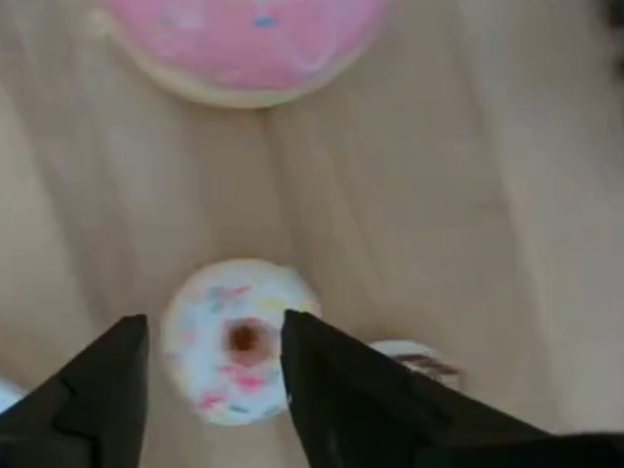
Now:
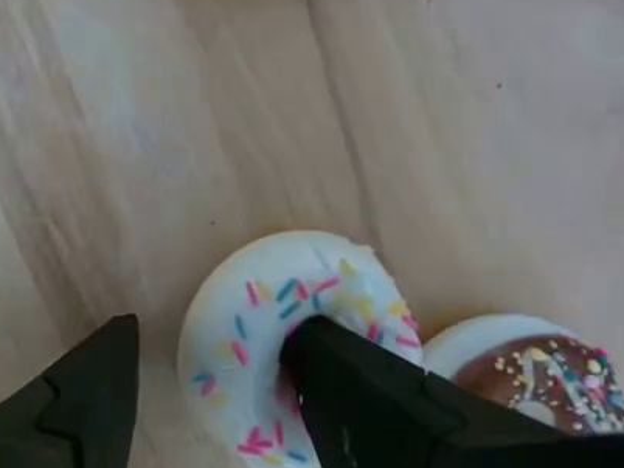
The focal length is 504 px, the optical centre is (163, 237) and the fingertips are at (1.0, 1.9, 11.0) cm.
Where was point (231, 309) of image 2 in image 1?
[198, 305]
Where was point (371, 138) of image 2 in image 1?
[303, 206]
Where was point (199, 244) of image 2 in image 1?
[181, 264]
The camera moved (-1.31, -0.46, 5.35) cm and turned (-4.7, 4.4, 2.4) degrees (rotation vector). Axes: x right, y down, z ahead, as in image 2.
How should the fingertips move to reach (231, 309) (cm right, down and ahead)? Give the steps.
Match in image 1: (198, 305)
Lens distortion: small
With the camera's turn undone = (198, 305) rotated by (4.7, -4.4, -2.4) degrees = (161, 262)
Disparity in x = 161 - 231 = -70 px
Pixels from centre = 161 - 163 = -2 px
Depth = (focal length * move right - pixels from centre * move ahead) / disparity = (504 * (-1.31) - (-2) * 5.35) / (-70) = (-660.24 - (-10.7)) / (-70) = -649.54 / (-70) = 9.3 cm
Right of the camera = (x - centre x) * depth / focal length = (231 - 163) * 9.3 / 504 = 1.3 cm
Down from the camera = (y - centre y) * depth / focal length = (309 - 237) * 9.3 / 504 = 1.3 cm
Offset = (right, down, depth) - fingertips = (1.3, 1.3, 9.3) - (1.0, 1.9, 11.0) = (0.3, -0.6, -1.7) cm
Is that point where the fingertips would close? maybe
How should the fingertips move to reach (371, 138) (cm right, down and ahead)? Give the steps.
Match in image 1: (303, 206)
Lens distortion: small
With the camera's turn undone = (303, 206) rotated by (4.7, -4.4, -2.4) degrees = (261, 160)
Disparity in x = 261 - 371 = -110 px
Pixels from centre = 261 - 163 = 98 px
Depth = (focal length * move right - pixels from centre * move ahead) / disparity = (504 * (-1.31) - 98 * 5.35) / (-110) = (-660.24 - 524.3) / (-110) = -1184.54 / (-110) = 10.8 cm
Right of the camera = (x - centre x) * depth / focal length = (371 - 163) * 10.8 / 504 = 4.5 cm
Down from the camera = (y - centre y) * depth / focal length = (138 - 237) * 10.8 / 504 = -2.1 cm
Offset = (right, down, depth) - fingertips = (4.5, -2.1, 10.8) - (1.0, 1.9, 11.0) = (3.5, -4.0, -0.2) cm
Is that point where the fingertips would close? no
